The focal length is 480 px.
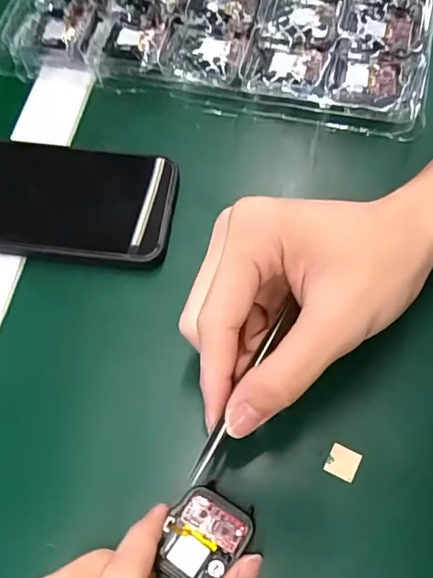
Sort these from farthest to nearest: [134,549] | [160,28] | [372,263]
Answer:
[160,28]
[372,263]
[134,549]

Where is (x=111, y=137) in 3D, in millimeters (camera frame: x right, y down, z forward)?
(-71, -99, 358)

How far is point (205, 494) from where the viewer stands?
0.217 metres

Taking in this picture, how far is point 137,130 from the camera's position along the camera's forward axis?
356mm

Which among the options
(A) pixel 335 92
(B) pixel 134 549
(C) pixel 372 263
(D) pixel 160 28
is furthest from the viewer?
(D) pixel 160 28

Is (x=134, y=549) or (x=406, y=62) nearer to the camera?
(x=134, y=549)

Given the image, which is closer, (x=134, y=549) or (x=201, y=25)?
(x=134, y=549)

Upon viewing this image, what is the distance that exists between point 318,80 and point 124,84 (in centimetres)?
12.9

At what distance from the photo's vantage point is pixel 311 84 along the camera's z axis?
0.330 meters

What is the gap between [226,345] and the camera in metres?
0.206

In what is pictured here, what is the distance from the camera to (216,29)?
36.7 cm

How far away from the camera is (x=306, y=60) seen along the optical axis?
0.349m

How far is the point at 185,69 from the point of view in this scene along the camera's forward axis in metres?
0.345

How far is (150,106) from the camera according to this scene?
35.2 centimetres

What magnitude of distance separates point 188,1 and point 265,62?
0.076 m

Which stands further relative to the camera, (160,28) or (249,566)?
(160,28)

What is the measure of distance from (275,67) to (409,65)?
0.087 m

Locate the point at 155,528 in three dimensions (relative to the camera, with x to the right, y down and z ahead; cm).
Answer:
(-2.7, 10.7, 19.8)

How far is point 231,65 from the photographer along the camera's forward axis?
35.0cm

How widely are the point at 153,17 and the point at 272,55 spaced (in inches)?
3.50

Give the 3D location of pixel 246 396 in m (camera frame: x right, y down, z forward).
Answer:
(0.013, 0.047, 0.198)

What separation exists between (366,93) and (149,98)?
0.142 meters

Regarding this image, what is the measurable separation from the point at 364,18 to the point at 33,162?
0.246 m
